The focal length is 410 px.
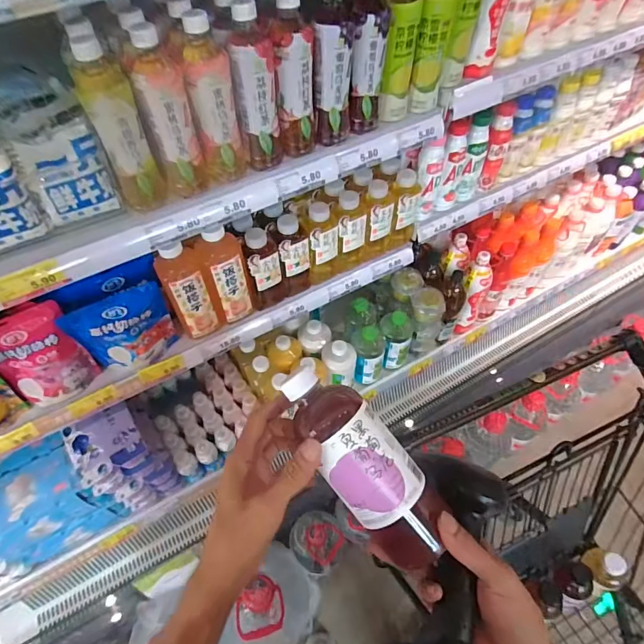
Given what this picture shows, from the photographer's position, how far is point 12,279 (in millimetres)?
535

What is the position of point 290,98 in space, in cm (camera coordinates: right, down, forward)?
(-4.7, -32.2, 60.3)

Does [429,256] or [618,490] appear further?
[429,256]

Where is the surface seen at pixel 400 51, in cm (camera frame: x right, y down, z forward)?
(11.5, -40.4, 63.4)

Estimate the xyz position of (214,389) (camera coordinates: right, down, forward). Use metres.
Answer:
(-0.284, 0.177, 1.067)

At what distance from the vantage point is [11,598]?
882mm

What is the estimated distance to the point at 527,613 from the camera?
0.988ft

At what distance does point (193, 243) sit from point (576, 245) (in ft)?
3.749

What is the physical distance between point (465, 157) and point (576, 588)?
0.895 meters

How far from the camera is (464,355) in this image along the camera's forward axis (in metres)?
1.309

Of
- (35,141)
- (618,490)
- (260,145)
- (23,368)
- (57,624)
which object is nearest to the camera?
(35,141)

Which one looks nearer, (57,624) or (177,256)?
(177,256)

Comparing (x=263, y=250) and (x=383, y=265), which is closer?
(x=263, y=250)

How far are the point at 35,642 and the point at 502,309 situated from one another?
1513mm

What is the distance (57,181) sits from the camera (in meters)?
0.521

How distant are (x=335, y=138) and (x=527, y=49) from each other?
400mm

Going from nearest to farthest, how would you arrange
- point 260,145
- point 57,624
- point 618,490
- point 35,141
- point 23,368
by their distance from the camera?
point 35,141, point 260,145, point 23,368, point 618,490, point 57,624

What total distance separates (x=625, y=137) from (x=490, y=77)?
24.76 inches

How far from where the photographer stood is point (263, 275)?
31.52 inches

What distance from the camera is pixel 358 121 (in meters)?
0.694

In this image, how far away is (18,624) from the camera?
0.898 m

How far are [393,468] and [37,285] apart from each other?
52.7 cm

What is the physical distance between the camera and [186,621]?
0.944ft
